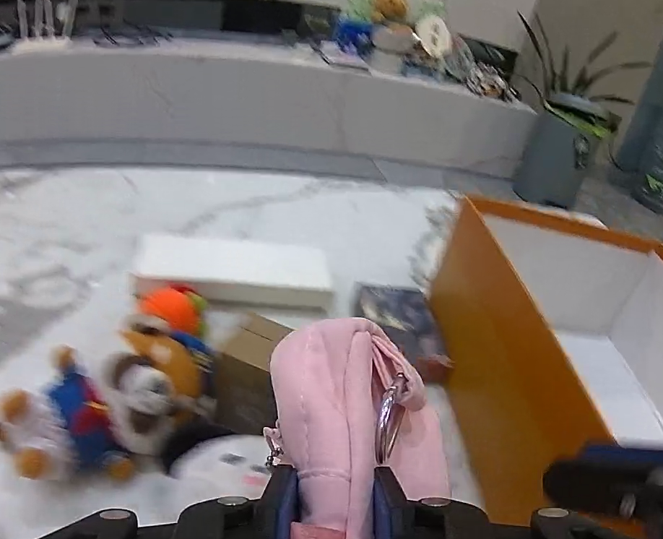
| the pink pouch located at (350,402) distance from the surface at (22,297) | 34 centimeters |
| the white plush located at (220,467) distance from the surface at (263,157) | 159 centimeters |
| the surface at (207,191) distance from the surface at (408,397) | 45 centimeters |
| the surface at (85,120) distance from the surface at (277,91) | 67 centimeters |
